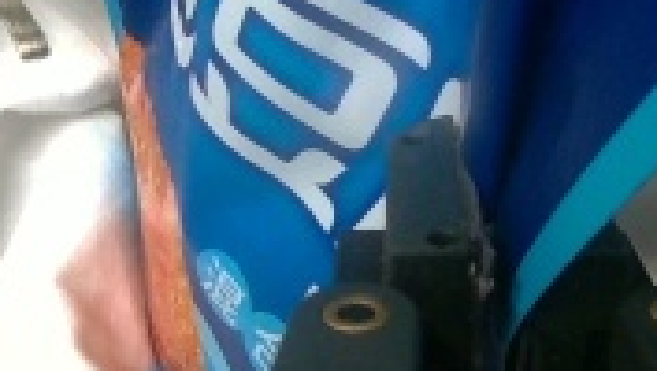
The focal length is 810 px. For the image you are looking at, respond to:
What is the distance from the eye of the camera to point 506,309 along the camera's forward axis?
8.3 cm

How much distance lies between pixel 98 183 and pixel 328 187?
0.392 ft

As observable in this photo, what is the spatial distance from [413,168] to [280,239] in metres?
0.06

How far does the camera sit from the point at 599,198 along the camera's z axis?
0.228ft

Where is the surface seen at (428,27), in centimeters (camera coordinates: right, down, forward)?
(1.6, -2.4, 12.3)

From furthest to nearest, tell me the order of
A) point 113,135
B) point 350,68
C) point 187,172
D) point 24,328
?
1. point 113,135
2. point 24,328
3. point 187,172
4. point 350,68

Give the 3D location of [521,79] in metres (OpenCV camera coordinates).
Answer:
(0.019, -0.011, 0.078)

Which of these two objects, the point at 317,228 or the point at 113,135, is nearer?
the point at 317,228

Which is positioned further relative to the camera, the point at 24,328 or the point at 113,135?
the point at 113,135

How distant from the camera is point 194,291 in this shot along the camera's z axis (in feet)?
0.56

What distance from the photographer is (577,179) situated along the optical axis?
0.232ft

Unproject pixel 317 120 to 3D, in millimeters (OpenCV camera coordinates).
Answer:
(-1, -10, 127)

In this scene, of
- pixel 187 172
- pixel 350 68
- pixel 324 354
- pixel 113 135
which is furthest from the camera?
pixel 113 135

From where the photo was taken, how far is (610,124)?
66 mm

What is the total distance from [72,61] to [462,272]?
0.19 meters

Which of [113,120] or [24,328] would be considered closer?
[24,328]

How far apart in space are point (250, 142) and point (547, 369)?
0.07 m

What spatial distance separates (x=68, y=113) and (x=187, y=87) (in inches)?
4.11

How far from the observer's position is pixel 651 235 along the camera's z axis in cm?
19.9

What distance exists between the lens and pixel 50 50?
244 millimetres

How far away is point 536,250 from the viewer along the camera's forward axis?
0.256ft

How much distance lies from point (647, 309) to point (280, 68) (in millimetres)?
82

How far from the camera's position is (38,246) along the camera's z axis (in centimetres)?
21.8
